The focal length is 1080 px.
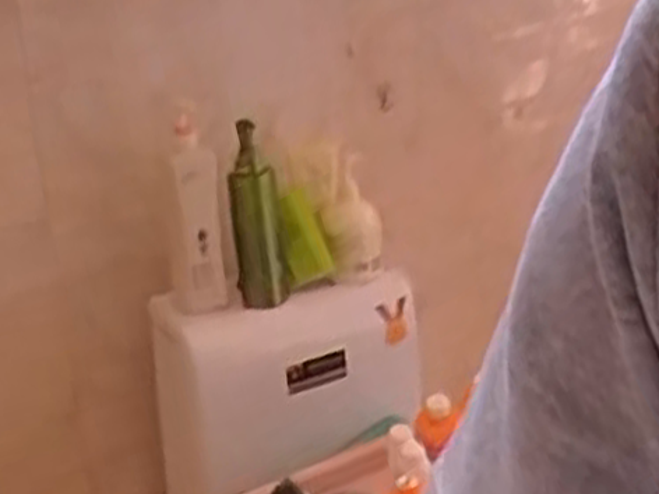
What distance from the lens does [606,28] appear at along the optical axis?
2156 mm

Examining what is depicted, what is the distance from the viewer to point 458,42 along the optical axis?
1.679 meters

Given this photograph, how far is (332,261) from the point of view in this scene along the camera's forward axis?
4.637ft

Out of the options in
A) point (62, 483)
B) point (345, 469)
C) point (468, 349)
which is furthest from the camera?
point (468, 349)

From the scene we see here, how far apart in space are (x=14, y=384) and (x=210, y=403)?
1.032 ft

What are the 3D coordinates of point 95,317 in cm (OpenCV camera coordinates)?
(-32.4, 9.8, 147.8)

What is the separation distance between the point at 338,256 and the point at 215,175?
194mm

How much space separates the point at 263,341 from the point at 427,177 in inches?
18.19

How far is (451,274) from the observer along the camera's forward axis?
6.048ft

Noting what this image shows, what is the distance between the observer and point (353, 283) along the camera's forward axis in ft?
4.711

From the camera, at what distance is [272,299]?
138.0 cm

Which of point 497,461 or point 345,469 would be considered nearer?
point 497,461

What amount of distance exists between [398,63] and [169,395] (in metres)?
0.585

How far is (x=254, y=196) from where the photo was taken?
4.475 feet

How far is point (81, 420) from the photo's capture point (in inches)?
59.89

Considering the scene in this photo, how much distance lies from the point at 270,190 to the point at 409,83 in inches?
13.20

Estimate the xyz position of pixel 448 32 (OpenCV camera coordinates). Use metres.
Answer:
(0.179, -0.322, 1.649)

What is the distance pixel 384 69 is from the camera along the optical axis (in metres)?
1.562

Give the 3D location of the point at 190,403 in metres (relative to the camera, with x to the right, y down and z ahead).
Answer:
(-0.174, 0.197, 1.339)

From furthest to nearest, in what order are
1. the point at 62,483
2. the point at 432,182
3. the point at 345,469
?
the point at 432,182, the point at 62,483, the point at 345,469

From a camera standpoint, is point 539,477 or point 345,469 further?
point 345,469

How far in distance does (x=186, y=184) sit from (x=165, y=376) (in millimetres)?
246

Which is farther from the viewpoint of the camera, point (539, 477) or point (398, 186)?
point (398, 186)
